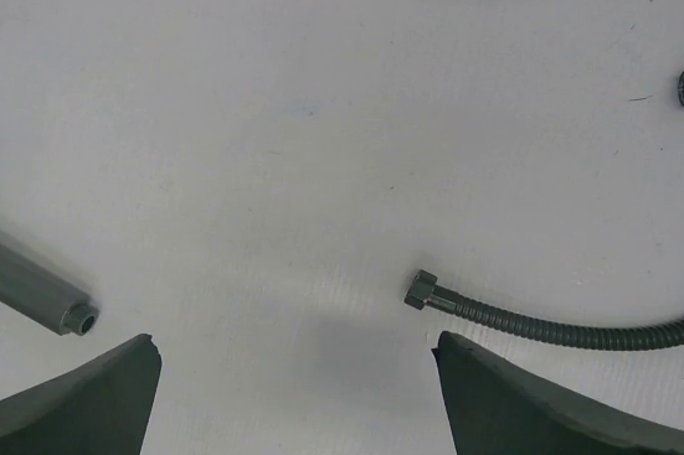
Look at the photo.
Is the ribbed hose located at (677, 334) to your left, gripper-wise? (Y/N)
N
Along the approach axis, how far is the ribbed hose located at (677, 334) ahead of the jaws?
Approximately 7.6 cm
